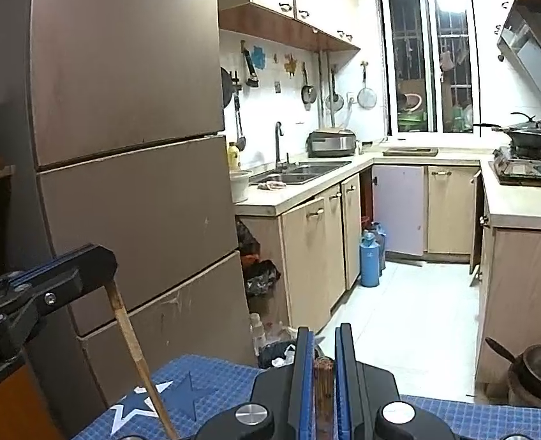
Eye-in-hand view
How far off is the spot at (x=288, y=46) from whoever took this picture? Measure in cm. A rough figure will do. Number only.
268

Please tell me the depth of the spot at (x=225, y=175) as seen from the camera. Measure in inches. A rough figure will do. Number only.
44

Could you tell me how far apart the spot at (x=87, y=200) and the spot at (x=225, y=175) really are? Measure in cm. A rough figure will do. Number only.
45

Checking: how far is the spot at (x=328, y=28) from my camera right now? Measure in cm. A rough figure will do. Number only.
231

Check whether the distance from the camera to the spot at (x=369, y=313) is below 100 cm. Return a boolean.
False

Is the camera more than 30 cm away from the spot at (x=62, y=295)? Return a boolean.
False

